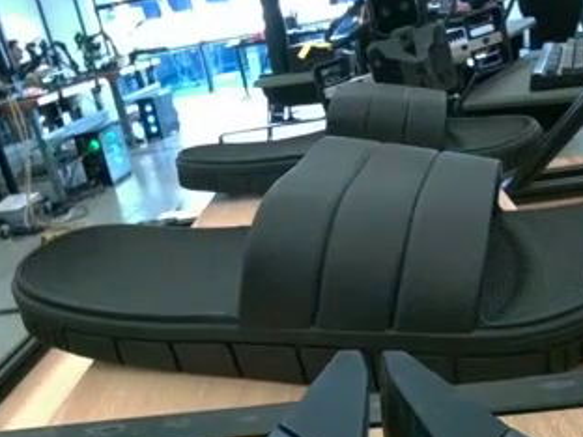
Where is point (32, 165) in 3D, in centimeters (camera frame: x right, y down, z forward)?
(-202.8, -41.0, 486.5)

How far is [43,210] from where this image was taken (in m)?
4.578

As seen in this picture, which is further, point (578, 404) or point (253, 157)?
point (253, 157)

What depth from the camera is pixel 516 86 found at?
41.83 inches

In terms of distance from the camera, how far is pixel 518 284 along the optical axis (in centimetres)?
19.2

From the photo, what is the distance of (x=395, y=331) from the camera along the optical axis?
179 millimetres

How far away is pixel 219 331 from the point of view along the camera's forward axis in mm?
205

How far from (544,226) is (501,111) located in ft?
2.802

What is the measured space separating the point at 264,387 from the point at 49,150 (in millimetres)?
4929

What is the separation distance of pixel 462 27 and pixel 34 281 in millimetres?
461

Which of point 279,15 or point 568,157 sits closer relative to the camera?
point 568,157

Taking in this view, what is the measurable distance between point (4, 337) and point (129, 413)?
2.912 meters

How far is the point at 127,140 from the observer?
205.37 inches

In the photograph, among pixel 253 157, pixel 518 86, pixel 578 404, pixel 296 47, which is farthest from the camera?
pixel 296 47

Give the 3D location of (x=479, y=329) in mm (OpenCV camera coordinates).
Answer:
(55, 32, 172)

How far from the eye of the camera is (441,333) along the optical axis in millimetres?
174

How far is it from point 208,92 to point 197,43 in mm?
394

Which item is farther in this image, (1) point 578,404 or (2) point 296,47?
(2) point 296,47

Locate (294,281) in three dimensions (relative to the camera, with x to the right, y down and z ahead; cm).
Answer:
(0.1, 2.0, 18.8)

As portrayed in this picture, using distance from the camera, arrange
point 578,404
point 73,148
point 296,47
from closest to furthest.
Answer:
point 578,404, point 296,47, point 73,148

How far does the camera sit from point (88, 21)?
517.6cm

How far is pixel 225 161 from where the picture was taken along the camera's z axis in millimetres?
438

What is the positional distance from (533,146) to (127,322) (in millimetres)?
276
